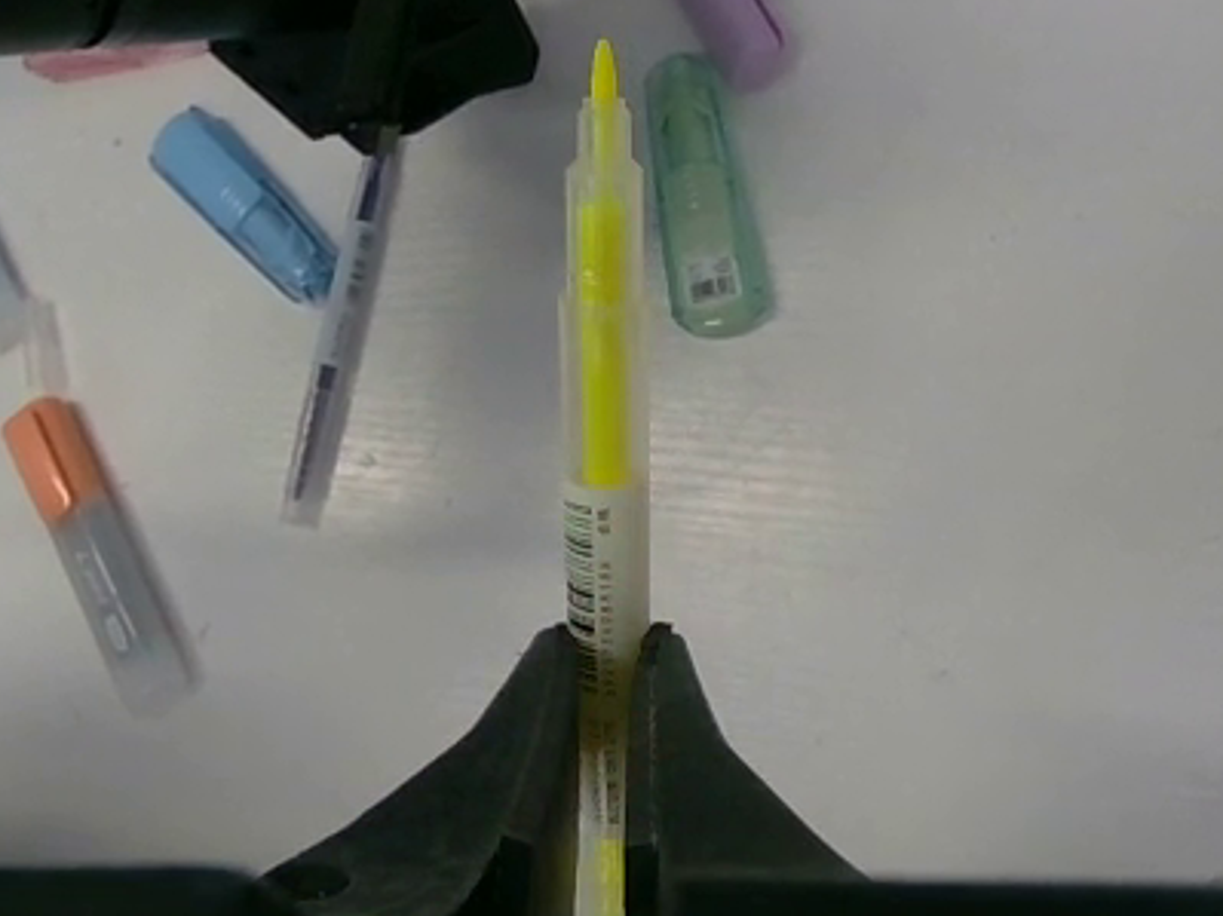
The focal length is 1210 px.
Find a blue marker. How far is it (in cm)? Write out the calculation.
Pixel: (240, 203)
Edges: (221, 236), (279, 178)
Size in pixels = √((279 − 221)² + (236 − 178)²) = 82 px
Real size ≈ 2.7 cm
Distance = focal length × real size ÷ size in pixels = 1210 × 2.7 ÷ 82 = 39.8 cm
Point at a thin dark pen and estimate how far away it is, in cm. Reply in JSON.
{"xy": [341, 332], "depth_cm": 39.0}
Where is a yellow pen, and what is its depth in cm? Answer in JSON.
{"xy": [605, 366], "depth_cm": 13.2}
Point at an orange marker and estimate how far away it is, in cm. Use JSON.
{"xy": [96, 549], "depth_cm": 40.7}
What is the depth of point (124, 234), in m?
0.423
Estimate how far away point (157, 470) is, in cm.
41.4
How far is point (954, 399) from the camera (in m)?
0.339
